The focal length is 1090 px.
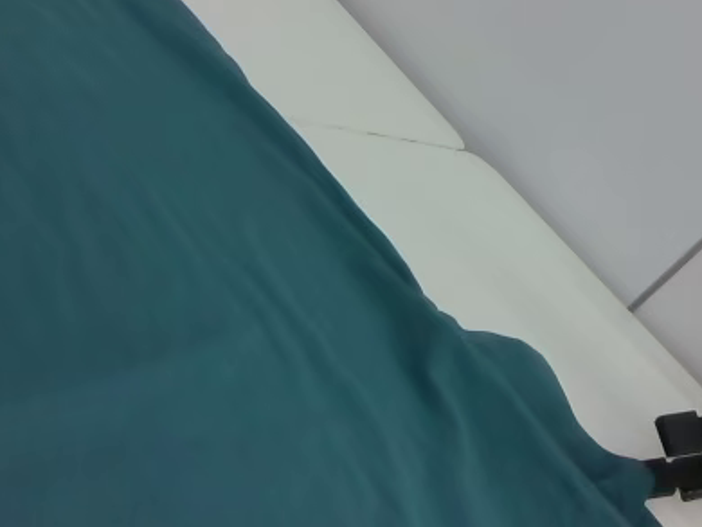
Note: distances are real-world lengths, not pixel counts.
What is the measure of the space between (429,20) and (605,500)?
0.528 m

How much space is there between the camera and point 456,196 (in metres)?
0.773

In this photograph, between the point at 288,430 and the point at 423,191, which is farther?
the point at 423,191

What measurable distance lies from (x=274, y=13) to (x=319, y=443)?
46.7 cm

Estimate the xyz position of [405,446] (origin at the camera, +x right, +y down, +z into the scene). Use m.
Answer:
(0.023, 0.076, 0.459)

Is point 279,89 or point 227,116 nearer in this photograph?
point 227,116

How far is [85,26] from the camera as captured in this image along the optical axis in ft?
1.829

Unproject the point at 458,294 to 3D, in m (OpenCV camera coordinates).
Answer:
(0.062, 0.018, 0.634)

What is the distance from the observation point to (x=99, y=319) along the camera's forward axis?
15.01 inches

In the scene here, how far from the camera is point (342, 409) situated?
447 mm

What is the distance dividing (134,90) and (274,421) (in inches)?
8.28

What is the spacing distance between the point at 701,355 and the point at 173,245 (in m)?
0.513

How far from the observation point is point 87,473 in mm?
323

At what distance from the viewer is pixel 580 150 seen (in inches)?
34.24

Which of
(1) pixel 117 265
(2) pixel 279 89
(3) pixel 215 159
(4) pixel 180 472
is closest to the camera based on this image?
(4) pixel 180 472

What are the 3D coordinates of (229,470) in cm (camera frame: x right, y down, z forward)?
(-4.1, 6.9, 36.9)

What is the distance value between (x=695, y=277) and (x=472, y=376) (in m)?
0.373

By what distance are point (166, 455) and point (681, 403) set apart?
0.497m

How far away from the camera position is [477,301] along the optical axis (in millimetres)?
650

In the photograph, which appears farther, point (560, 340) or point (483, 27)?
point (483, 27)

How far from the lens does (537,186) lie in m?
0.890

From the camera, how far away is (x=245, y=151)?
1.875 ft

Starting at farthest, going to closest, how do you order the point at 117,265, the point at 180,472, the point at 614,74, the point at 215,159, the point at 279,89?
1. the point at 614,74
2. the point at 279,89
3. the point at 215,159
4. the point at 117,265
5. the point at 180,472
